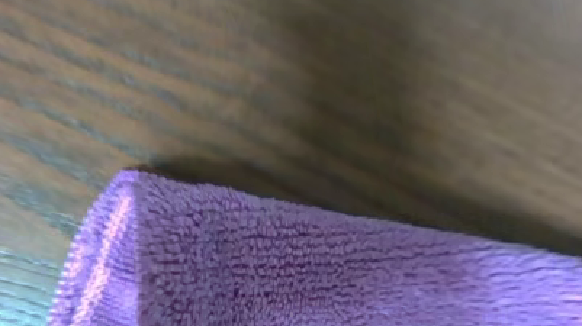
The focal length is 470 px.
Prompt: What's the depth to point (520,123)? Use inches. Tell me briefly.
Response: Seen from the camera, point (520,123) lies at a depth of 7.7 inches.

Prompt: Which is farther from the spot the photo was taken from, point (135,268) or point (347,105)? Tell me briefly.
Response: Of point (135,268) and point (347,105), the one farther from the camera is point (347,105).

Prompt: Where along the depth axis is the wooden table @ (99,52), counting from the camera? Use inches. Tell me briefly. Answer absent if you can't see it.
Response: The range from the camera to the wooden table @ (99,52) is 6.1 inches.

